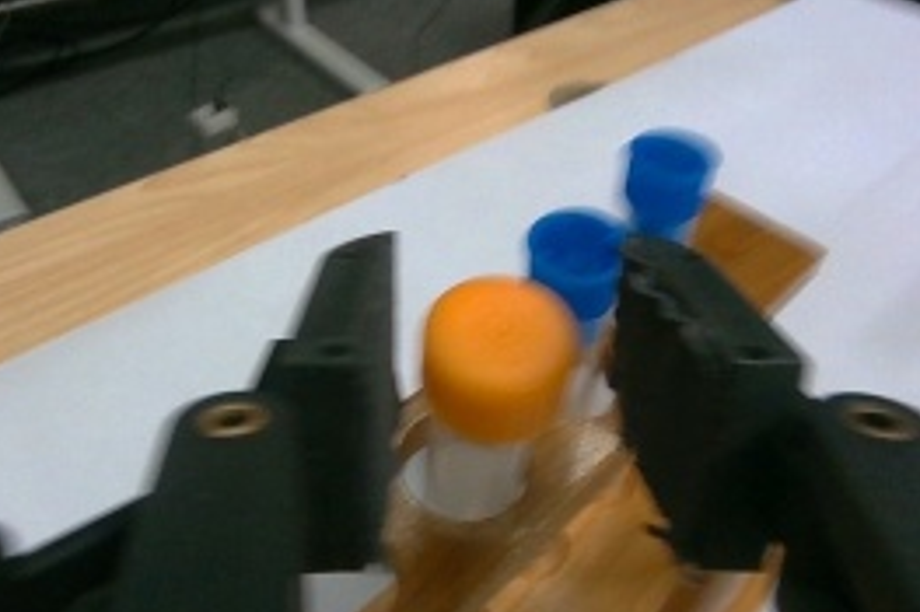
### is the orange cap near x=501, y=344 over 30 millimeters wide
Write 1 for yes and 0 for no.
0

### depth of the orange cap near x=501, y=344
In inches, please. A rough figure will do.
3 inches, roughly.

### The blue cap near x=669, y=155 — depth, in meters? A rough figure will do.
0.14 meters.

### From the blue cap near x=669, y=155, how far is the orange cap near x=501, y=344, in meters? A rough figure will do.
Straight line: 0.07 meters.

